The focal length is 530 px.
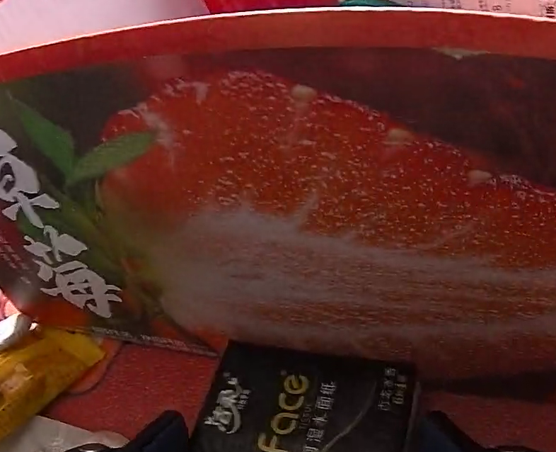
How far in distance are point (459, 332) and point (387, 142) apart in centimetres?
6.2

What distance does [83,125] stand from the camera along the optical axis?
0.364 feet

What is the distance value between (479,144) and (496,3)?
0.725ft

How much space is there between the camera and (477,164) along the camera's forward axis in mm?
90

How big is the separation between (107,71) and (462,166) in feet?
0.23

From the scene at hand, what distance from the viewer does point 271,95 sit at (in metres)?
0.09

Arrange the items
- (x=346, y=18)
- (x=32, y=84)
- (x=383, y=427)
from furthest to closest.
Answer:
(x=383, y=427) → (x=32, y=84) → (x=346, y=18)

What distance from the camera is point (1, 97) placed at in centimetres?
11.0

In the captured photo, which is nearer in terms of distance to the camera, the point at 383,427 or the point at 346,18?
the point at 346,18

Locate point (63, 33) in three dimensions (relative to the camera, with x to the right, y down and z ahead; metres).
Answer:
(-0.096, -0.088, 0.213)

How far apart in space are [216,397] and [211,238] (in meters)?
0.05

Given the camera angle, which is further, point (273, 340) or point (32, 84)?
point (273, 340)

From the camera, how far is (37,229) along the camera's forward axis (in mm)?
150

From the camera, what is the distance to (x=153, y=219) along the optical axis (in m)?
0.13

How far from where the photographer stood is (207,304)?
0.509 ft

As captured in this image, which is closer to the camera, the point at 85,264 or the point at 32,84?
the point at 32,84

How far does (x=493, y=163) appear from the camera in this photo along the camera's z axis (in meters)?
0.09

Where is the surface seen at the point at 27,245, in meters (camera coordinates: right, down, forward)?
(-0.082, 0.004, 0.160)

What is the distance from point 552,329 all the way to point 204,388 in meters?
0.12

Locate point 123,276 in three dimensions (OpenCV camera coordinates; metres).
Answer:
(-0.047, 0.015, 0.157)

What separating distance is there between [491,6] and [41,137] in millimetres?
246

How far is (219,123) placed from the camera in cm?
10.1

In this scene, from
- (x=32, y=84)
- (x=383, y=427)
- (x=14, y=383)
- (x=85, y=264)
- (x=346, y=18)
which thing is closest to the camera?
(x=346, y=18)
